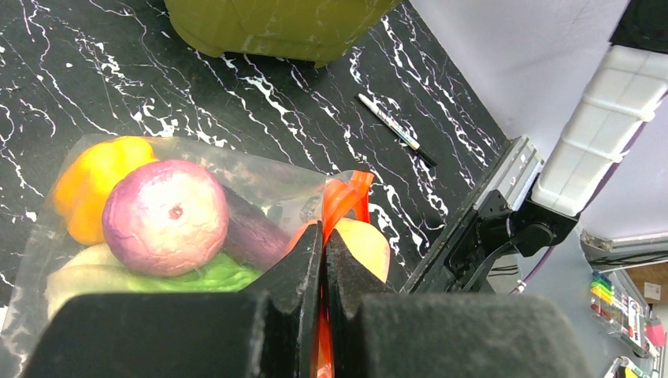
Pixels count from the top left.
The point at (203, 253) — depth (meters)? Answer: 0.223 meters
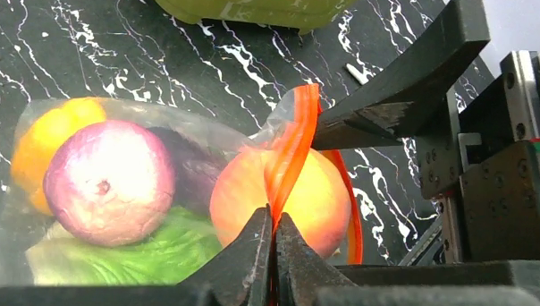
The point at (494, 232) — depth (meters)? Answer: 0.142 meters
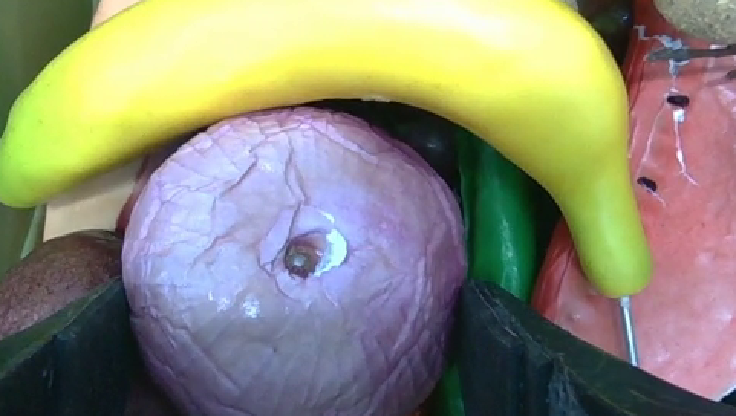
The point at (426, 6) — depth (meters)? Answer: 0.126 meters
